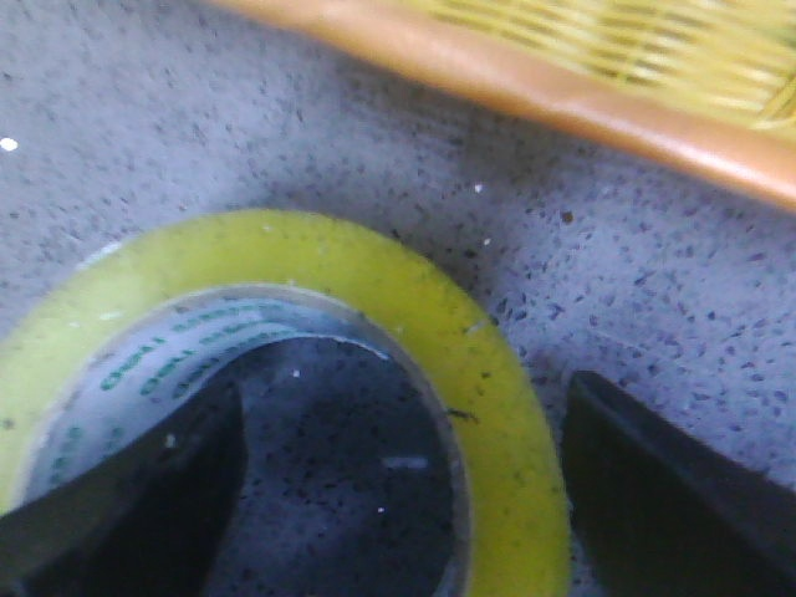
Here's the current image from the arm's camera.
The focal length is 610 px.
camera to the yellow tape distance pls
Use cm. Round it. 11 cm
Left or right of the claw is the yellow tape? Left
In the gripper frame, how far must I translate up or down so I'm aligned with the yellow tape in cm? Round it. Up: 4 cm
